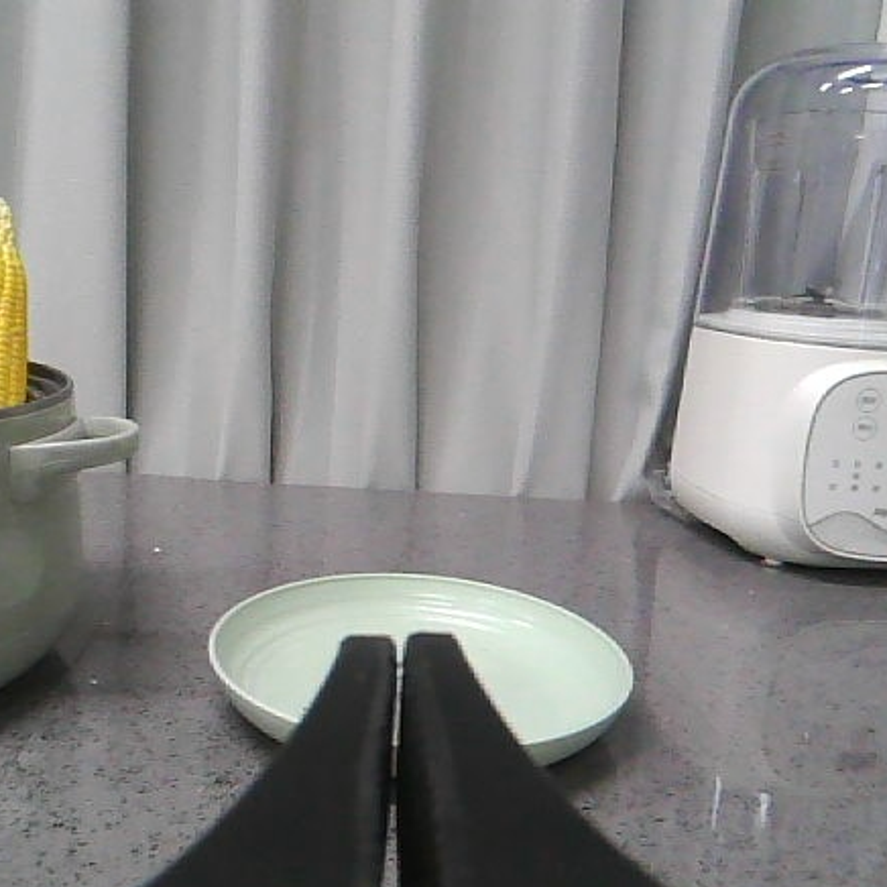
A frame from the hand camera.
Should the jaws be shifted right to match up with the white plate? Reply YES or NO.
Answer: YES
Along the approach vector, what's the offset from the TCP to the white plate? (Unit: millimetres) No need to be exact.
Answer: 313 millimetres
